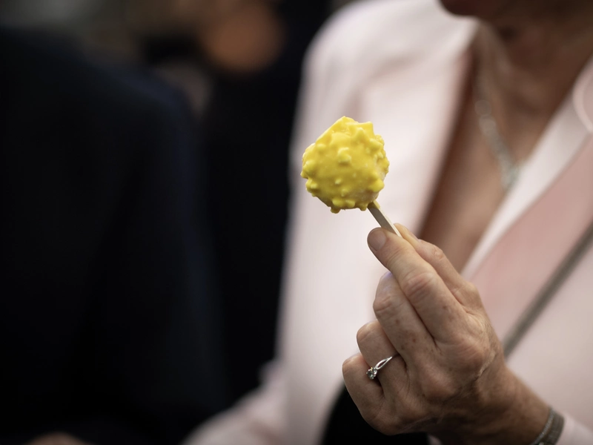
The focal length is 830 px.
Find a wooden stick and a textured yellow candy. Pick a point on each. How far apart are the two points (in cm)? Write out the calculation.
Wooden stick: at (382, 218), depth ≈ 41.3 cm
Textured yellow candy: at (346, 165), depth ≈ 41.2 cm
Difference across the image ≈ 3.2 cm
Depth difference = 41.3 - 41.2 = 0.1 cm
Total distance = √(difference across the image² + depth difference²) = √(3.2² + 0.1²) = 3.2 cm
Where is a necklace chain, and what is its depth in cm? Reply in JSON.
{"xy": [494, 139], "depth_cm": 61.8}
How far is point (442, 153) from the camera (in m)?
0.629
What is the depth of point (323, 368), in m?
0.581
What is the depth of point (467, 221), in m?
0.589
